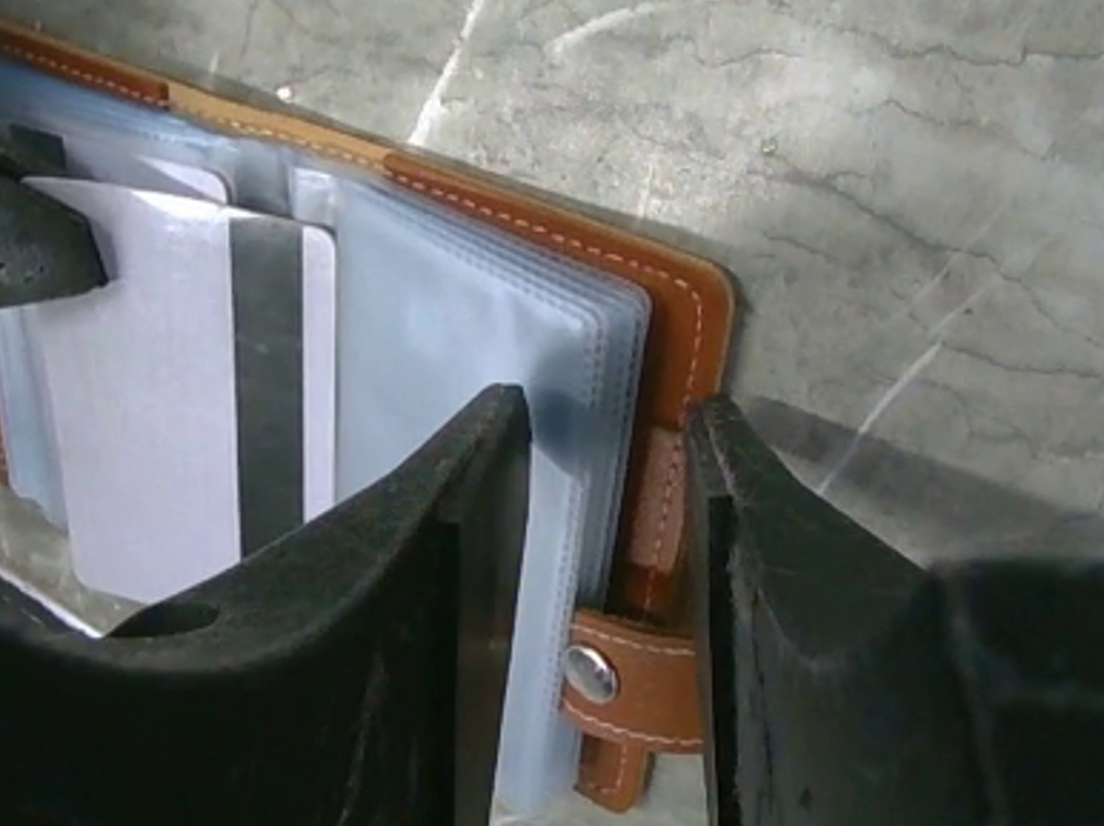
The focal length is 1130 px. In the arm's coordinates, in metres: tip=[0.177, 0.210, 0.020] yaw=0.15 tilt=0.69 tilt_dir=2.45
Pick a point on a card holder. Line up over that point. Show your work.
Card holder: at (636, 627)
Spot straight below the gripper: (624, 401)
Gap right in the picture ≈ 0.003 m
Gap up in the picture ≈ -0.035 m
Picture right, in the arm's axes = (cos(yaw), sin(yaw)) = (cos(0.15), sin(0.15)) = (0.989, 0.149)
Picture up, in the arm's axes = (-sin(yaw), cos(yaw)) = (-0.149, 0.989)
Move = gap right × picture right + gap up × picture up = 0.003 × (0.989, 0.149) + (-0.035) × (-0.149, 0.989) = (0.008, -0.034) m
Goal = tip + move = (0.177, 0.210) + (0.008, -0.034) = (0.185, 0.176) m
Length of the move = √(0.008² + (-0.034)²) = 0.035 m
Lined up to begin with (within 0.02 m)? 0.035 ≥ 0.02, so no
